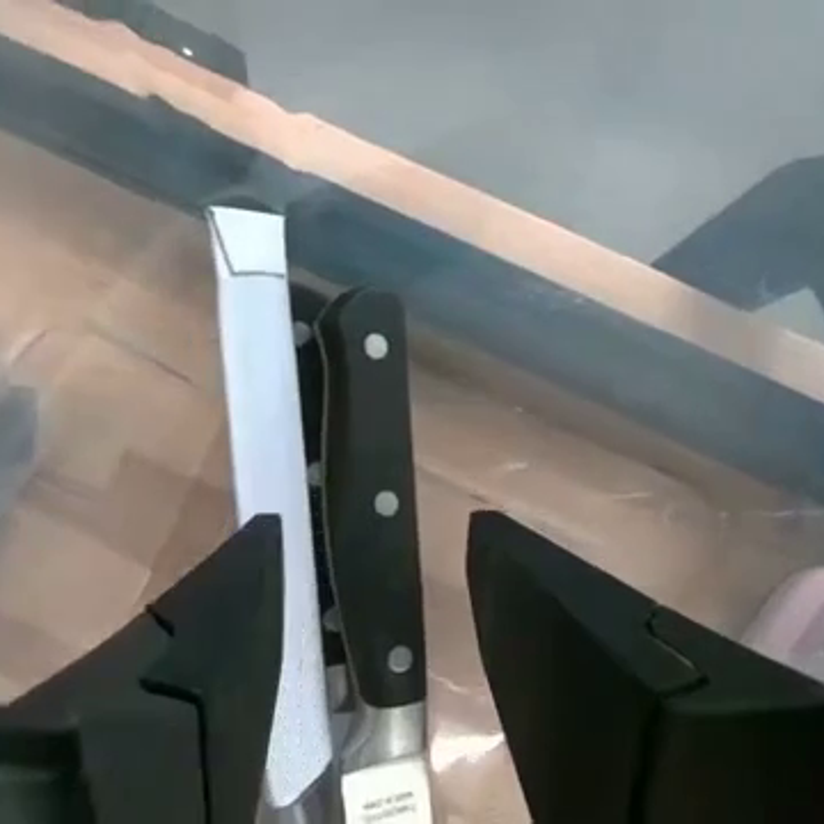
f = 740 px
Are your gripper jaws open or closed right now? My gripper jaws are open.
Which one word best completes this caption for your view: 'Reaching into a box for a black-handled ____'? Knife
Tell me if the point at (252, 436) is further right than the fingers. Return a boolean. False
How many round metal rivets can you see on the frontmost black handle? There are three rivets on the frontmost black handle.
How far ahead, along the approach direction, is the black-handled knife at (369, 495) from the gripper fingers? 0.058 m.
